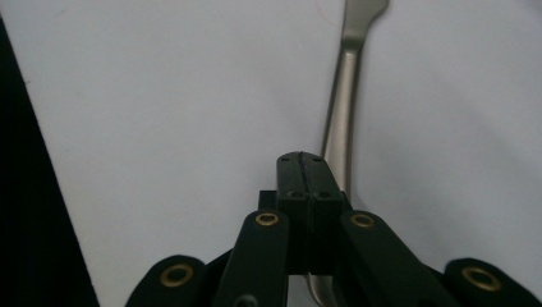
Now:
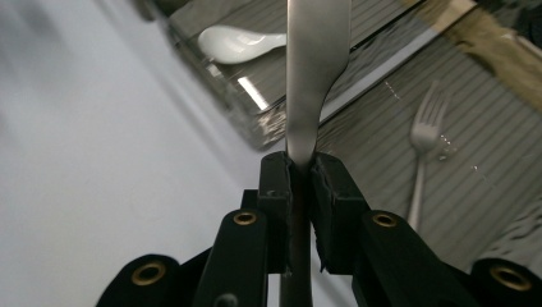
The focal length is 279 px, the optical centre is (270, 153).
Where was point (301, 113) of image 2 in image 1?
moved
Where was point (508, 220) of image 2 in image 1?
out of view
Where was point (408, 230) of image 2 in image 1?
on the gripper
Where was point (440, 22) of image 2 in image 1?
out of view
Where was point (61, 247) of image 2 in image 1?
[209, 58]
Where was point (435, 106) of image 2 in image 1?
out of view
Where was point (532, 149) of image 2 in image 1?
out of view
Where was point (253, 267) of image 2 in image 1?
on the gripper
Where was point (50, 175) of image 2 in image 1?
out of view
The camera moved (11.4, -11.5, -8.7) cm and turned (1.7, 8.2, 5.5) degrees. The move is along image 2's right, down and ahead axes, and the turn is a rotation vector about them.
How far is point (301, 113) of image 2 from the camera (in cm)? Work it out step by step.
Same point in image 1: it moved, so can't triangulate
Depth by eye ≈ 10.0 cm
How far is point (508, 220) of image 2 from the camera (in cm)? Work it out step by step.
Same point in image 1: out of view, so can't triangulate
Depth by eye ≈ 23.3 cm
